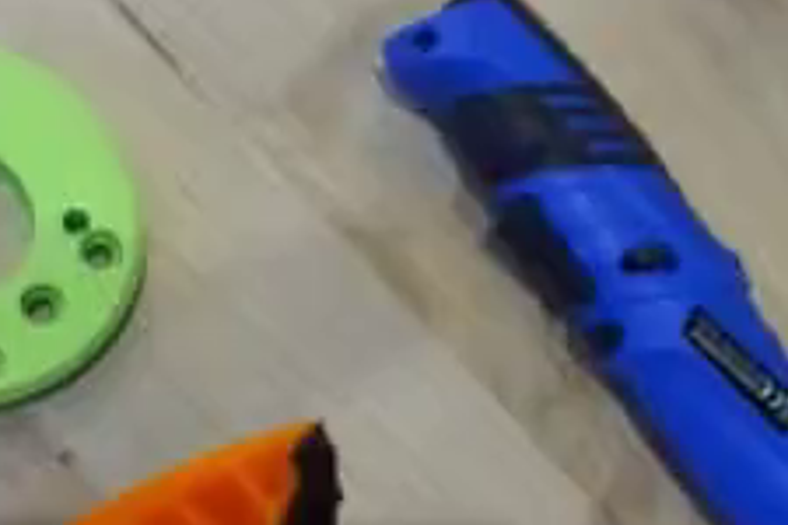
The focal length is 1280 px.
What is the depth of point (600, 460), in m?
0.38
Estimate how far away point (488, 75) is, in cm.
34.2
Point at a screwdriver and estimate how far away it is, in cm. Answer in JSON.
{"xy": [621, 292], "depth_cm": 35.2}
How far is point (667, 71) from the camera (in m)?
0.41
